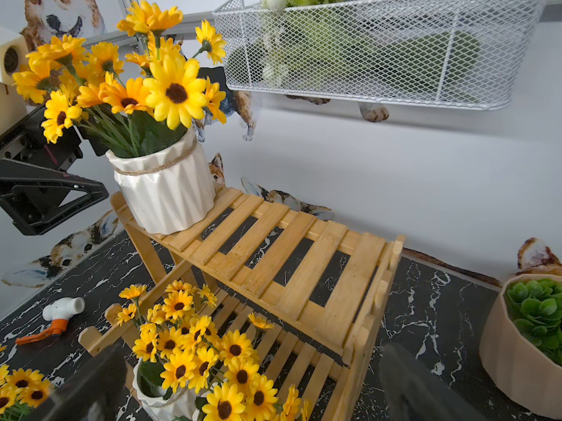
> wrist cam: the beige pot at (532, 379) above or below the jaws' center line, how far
Down 21.4 centimeters.
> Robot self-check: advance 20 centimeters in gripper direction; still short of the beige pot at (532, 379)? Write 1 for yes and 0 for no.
0
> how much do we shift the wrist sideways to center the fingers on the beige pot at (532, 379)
Right 32.2 centimeters.
